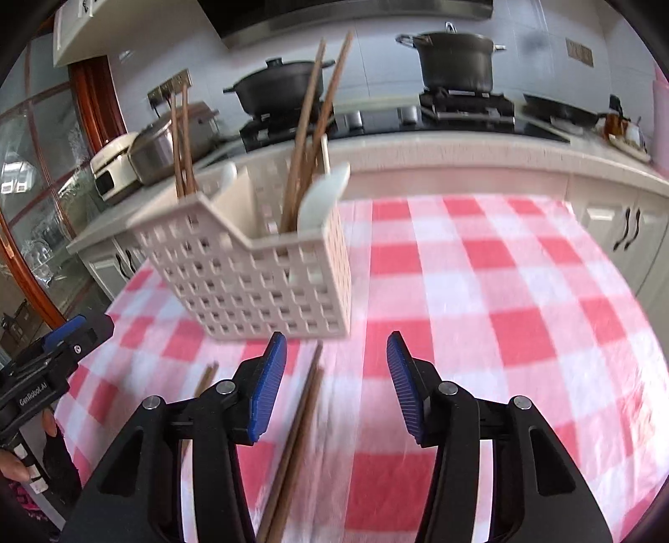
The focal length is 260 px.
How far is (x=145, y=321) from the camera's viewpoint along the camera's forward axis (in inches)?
11.29

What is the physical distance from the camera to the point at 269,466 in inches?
5.51

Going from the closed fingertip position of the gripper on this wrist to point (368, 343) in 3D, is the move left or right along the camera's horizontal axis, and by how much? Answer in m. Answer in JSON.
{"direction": "right", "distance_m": 0.025}

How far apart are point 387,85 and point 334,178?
848 mm

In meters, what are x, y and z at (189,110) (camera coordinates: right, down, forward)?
(-0.466, -0.525, 0.595)

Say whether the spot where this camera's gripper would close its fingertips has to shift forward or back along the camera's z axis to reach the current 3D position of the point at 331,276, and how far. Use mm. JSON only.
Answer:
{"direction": "forward", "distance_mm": 36}

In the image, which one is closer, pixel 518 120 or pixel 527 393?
pixel 527 393

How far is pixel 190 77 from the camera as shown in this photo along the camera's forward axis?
68.7cm

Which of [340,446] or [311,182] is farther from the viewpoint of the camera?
[311,182]

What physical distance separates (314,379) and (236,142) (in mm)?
844

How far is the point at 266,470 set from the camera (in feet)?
0.451

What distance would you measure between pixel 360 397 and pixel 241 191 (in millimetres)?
179

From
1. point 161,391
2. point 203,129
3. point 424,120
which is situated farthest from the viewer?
point 203,129

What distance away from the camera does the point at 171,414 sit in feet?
0.213

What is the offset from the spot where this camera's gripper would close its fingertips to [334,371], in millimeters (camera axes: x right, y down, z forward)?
(-2, 38, 64)

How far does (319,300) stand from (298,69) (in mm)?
558

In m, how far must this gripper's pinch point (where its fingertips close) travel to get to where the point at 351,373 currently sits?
0.073

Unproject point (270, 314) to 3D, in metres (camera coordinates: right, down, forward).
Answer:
(-0.052, 0.030, 0.196)

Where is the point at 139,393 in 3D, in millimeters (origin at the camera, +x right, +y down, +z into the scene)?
(-214, 127, 197)

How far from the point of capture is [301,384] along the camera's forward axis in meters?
0.189

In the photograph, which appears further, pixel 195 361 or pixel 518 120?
pixel 518 120

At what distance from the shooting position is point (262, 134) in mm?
544

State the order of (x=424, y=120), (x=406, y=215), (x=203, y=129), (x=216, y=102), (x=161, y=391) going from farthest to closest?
(x=216, y=102), (x=203, y=129), (x=424, y=120), (x=406, y=215), (x=161, y=391)

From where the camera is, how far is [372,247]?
30.7 cm

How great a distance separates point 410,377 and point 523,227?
32.0 cm

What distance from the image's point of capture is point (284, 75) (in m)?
0.439

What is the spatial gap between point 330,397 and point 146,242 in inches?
7.10
